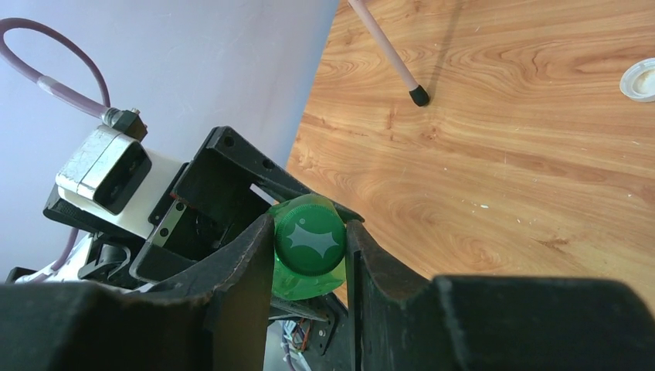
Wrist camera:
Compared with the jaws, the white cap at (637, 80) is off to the right.
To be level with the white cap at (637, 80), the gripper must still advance 13.6 cm.
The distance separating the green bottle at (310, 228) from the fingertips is 1.9 cm.
